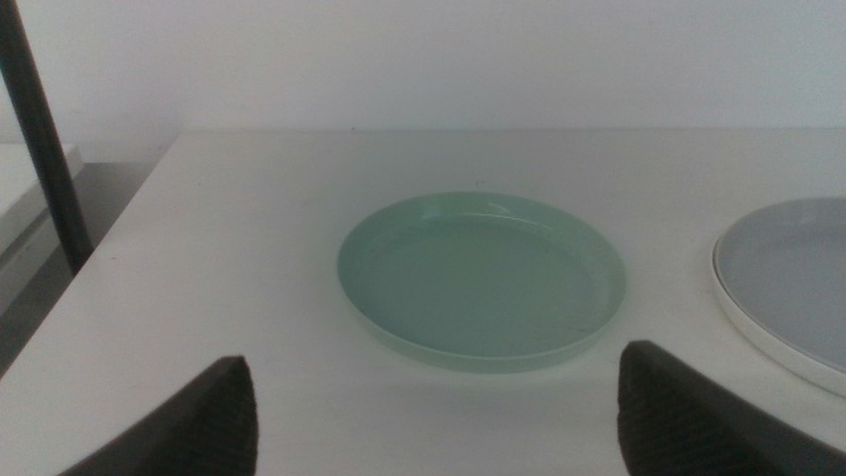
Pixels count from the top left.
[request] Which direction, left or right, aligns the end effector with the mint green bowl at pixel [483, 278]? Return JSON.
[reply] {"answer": "right"}
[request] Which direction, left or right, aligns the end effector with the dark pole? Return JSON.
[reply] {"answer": "left"}
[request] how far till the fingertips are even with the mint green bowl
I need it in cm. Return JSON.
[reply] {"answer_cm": 27.0}
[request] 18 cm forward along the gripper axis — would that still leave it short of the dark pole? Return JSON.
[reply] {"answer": true}
